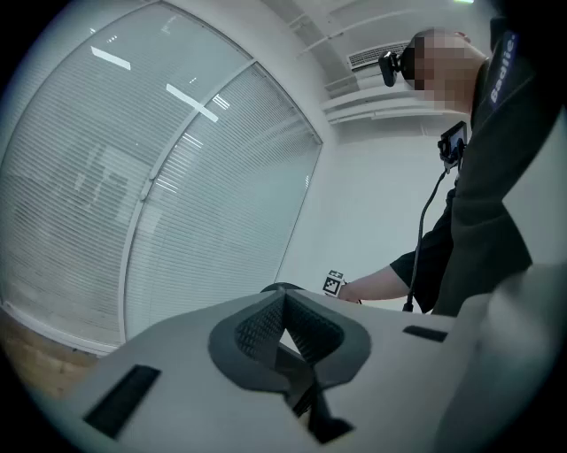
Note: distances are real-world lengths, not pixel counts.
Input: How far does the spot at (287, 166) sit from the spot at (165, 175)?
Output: Roughly 95.2 centimeters.
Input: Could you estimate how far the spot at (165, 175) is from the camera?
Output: Its depth is about 56.1 centimeters.
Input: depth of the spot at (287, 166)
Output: Depth: 117.2 centimeters.
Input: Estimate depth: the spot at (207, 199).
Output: 76.0 centimeters, roughly.
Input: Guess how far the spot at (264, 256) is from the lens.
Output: It's 115.9 centimeters away.
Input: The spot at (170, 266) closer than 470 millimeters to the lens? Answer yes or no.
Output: No.
